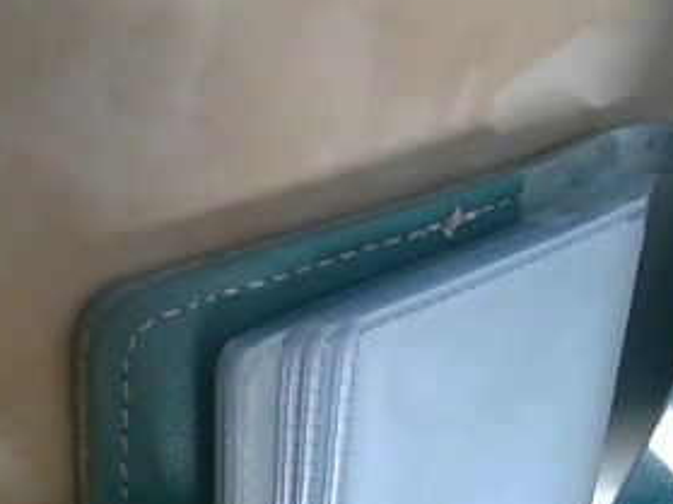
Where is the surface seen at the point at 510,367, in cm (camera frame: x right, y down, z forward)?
(2.0, 1.3, 11.7)

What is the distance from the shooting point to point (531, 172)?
0.389 ft

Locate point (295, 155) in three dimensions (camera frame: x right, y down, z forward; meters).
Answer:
(-0.004, -0.010, 0.095)

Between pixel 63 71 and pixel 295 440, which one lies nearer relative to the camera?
pixel 63 71

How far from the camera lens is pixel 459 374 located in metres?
0.111

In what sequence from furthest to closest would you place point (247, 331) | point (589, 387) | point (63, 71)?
point (589, 387)
point (247, 331)
point (63, 71)

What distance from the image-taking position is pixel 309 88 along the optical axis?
0.305ft

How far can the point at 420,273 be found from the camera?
105 millimetres

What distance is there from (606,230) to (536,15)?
0.090ft

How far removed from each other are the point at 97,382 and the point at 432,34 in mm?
51

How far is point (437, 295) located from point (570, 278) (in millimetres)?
25

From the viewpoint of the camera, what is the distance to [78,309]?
81 millimetres

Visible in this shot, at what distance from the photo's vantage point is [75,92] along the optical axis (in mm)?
73

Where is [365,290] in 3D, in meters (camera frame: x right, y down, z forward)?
(0.003, 0.004, 0.100)

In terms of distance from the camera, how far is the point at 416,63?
104 millimetres

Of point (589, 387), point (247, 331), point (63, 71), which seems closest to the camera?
point (63, 71)

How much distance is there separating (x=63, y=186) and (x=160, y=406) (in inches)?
0.93

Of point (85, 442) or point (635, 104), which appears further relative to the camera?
point (635, 104)

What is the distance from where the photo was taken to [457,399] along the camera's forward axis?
112 mm

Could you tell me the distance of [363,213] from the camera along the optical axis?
10.5 centimetres

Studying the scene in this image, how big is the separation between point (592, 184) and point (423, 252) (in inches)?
1.19

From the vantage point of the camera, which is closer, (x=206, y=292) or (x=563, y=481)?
(x=206, y=292)
